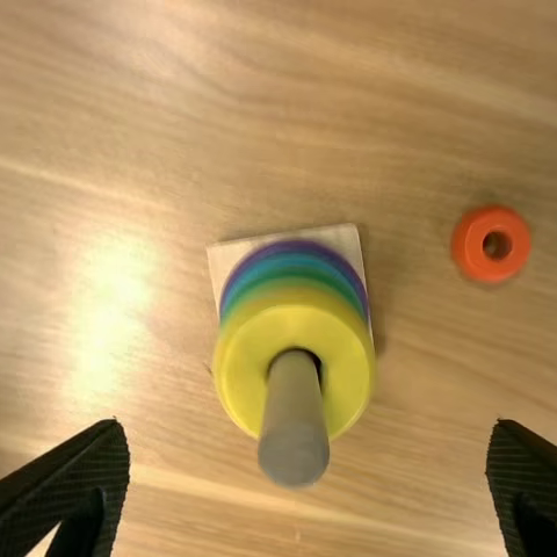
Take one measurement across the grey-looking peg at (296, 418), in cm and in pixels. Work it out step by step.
Real span ≈ 1.3 cm
Endpoints: (263, 418), (324, 418)
Apparent span = 324 - 263 = 61 px
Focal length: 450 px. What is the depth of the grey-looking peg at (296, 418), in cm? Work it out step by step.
Depth = focal length * real span / apparent span = 450 * 1.3 / 61 = 9.6 cm
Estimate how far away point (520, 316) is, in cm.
27.6
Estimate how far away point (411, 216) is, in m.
0.266
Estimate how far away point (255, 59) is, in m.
0.252
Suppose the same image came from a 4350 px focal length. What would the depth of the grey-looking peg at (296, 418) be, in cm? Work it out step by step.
Depth = focal length * real span / apparent span = 4350 * 1.3 / 61 = 92.7 cm
